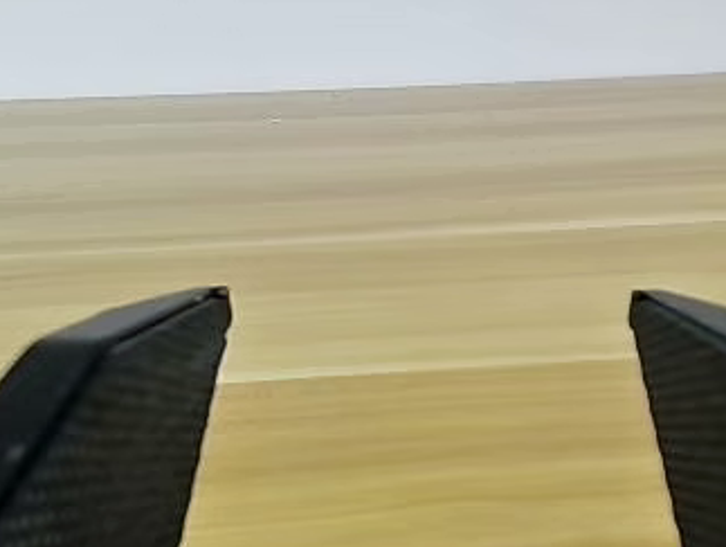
Query: Could you estimate how far the spot at pixel (214,102) is from the camera (mm)? No need to be exact.
Result: About 573 millimetres.
Query: Which sits in front relative to the camera, the spot at pixel (380,377) or the spot at pixel (367,232)?
Result: Should be the spot at pixel (380,377).
Query: From where this photo was taken, how far away is the spot at pixel (446,181) (mm)? No need to be exact.
Result: Maybe 389 millimetres.
Query: Given the spot at pixel (228,120) and the spot at pixel (1,419), return the one farther from the camera.
Result: The more distant is the spot at pixel (228,120).
Query: What's the camera's distance to the spot at pixel (306,221) (mm)? No need to be exact.
Result: Looks like 350 millimetres.
Query: Please determine how far apart the spot at pixel (367,232) and the spot at pixel (1,419) are. Use mm. No need to be exact.
Result: ~273 millimetres
Query: I want to know how far the spot at pixel (214,102) is from the spot at pixel (380,377). Use mm. No need to be exact.
Result: 407 millimetres
